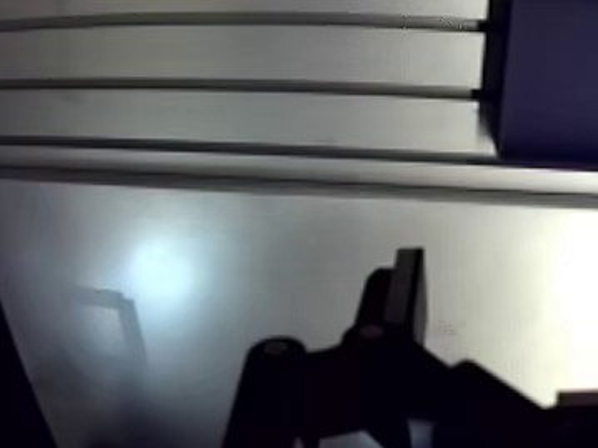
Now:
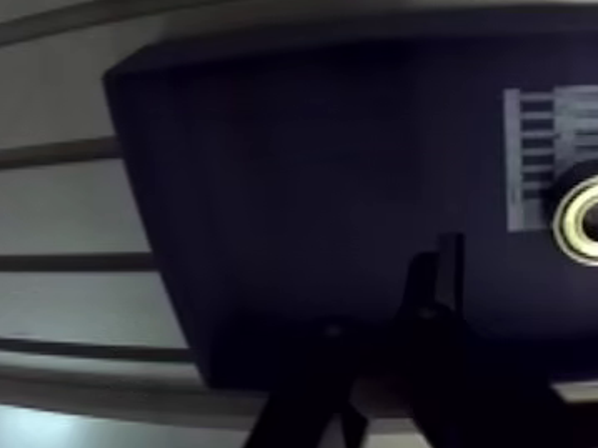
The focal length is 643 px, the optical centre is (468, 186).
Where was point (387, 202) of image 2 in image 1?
out of view
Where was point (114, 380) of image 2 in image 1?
[390, 177]
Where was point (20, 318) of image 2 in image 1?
[336, 128]
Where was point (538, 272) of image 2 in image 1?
out of view
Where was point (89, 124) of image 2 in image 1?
[459, 9]
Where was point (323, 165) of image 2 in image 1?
[583, 50]
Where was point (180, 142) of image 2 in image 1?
[521, 25]
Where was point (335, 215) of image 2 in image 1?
[582, 75]
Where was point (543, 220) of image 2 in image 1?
out of view
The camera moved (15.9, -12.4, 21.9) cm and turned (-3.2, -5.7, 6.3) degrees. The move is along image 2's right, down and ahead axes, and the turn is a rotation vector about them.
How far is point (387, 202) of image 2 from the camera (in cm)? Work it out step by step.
Match in image 1: out of view, so can't triangulate
Depth ≈ 21.1 cm
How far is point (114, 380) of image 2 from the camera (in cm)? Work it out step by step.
Match in image 1: (390, 177)
Lens distortion: too large to triangulate
Depth ≈ 26.4 cm
